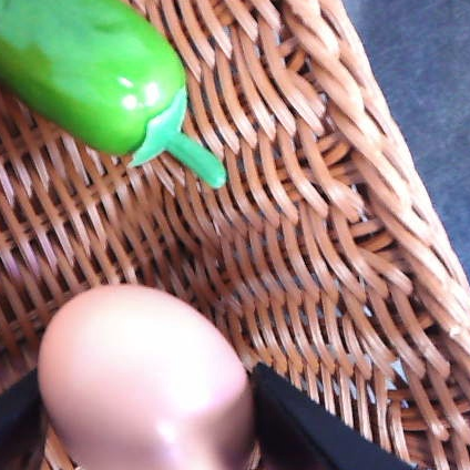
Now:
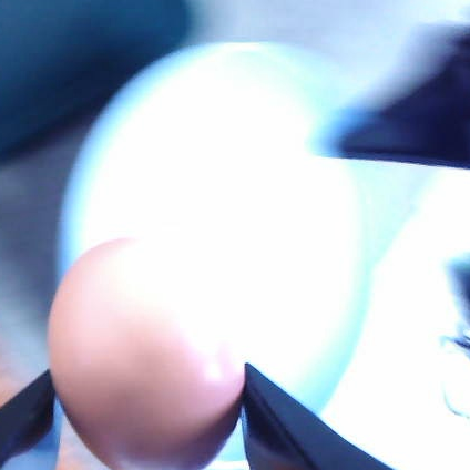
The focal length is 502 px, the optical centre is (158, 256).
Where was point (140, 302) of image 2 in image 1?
moved
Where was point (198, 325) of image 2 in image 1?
moved
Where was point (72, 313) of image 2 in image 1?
moved
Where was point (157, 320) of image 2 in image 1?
moved
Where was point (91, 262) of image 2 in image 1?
moved
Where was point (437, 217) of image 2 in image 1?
out of view
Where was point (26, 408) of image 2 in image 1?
on the gripper
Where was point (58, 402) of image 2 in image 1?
on the gripper
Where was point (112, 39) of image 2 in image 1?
out of view
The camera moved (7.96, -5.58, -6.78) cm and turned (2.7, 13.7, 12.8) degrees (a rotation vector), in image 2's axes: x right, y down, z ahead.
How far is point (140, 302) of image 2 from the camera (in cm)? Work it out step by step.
Match in image 1: it moved, so can't triangulate
Estimated depth ≈ 9.9 cm
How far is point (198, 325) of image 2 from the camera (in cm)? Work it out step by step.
Match in image 1: it moved, so can't triangulate
Estimated depth ≈ 10.0 cm
